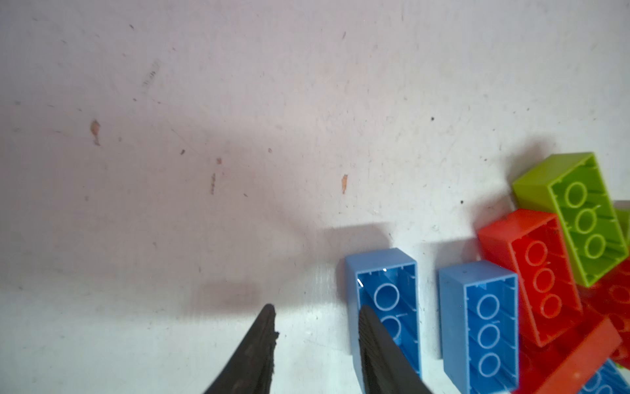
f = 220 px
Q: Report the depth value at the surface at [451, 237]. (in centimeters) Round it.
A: 14 centimeters
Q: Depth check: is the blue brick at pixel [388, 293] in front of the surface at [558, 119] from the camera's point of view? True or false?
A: True
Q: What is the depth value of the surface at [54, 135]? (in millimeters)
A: 101 millimeters
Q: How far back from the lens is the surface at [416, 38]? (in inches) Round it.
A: 5 inches
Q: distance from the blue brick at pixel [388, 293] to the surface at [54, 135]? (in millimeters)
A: 175 millimeters
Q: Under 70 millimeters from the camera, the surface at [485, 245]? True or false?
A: False
